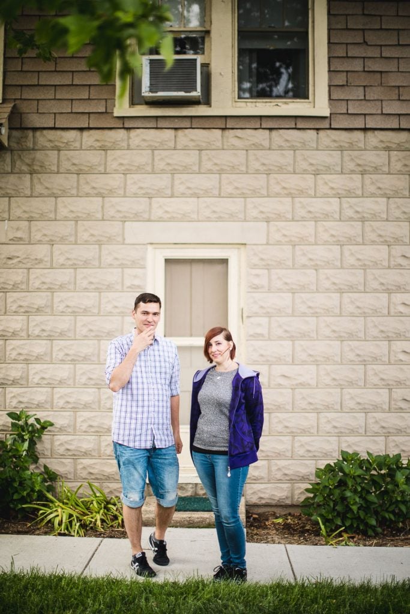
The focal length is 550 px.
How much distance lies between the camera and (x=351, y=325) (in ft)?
18.2

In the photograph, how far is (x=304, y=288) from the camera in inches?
219

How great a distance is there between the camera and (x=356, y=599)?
3564 millimetres

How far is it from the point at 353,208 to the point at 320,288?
0.89 meters

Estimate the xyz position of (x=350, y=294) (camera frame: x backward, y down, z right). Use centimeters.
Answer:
(-557, -13, 148)

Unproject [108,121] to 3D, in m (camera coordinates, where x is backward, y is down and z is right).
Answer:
(-5.60, -1.91, -0.99)

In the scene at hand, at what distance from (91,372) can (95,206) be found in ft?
5.59

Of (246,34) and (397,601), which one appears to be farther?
(246,34)

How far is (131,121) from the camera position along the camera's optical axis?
561 cm

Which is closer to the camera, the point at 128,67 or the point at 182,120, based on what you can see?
the point at 128,67

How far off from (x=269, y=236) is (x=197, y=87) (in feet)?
5.43

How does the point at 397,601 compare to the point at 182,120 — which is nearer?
the point at 397,601

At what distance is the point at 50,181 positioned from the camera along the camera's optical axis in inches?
221

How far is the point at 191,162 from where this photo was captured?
560cm

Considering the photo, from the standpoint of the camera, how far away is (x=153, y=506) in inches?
201

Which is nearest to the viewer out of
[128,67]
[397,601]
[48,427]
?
[128,67]

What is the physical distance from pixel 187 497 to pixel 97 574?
157 cm

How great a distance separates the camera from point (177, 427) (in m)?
4.19

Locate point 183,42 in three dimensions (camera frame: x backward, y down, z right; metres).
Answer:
(-5.78, -2.81, -0.23)

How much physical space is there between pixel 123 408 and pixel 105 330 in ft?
5.87

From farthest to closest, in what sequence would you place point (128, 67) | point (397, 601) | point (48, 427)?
point (48, 427)
point (397, 601)
point (128, 67)

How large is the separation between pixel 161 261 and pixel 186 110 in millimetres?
1562

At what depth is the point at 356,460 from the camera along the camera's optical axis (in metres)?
5.13
